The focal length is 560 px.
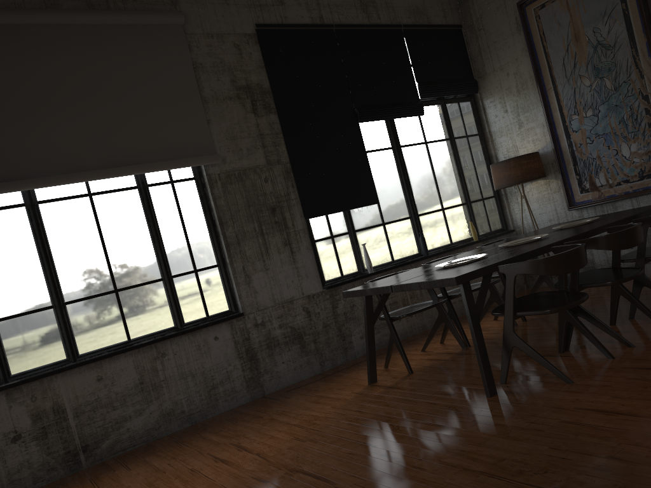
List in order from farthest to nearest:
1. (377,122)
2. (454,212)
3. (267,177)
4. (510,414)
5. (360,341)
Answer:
(454,212), (377,122), (360,341), (267,177), (510,414)

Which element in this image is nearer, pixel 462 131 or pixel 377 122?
pixel 377 122

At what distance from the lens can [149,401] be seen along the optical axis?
583 centimetres

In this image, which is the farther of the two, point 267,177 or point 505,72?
point 505,72

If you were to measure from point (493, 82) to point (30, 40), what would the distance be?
6.51 m

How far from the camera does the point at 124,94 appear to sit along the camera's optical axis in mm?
6032

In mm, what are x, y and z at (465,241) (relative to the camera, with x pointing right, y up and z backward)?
(2149, 324, -8677)

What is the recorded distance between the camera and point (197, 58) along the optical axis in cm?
657

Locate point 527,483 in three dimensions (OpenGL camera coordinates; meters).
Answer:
(1.07, -1.18, -2.99)

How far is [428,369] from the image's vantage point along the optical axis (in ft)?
19.1

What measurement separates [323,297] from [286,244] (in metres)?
0.82

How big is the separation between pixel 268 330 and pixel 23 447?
2715mm

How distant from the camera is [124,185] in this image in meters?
6.05

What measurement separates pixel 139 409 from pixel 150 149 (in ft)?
9.01

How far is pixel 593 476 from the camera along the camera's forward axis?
2.89 metres

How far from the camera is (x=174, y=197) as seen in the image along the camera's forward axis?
6330mm

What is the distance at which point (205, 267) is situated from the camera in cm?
642

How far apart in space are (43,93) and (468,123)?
6174mm

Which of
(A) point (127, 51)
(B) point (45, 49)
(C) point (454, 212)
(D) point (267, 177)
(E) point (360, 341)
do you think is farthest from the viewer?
(C) point (454, 212)

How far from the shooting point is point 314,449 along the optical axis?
4.34 metres

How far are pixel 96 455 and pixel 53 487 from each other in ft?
1.59

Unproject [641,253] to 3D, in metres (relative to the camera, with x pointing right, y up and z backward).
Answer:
(3.11, 0.08, -5.54)
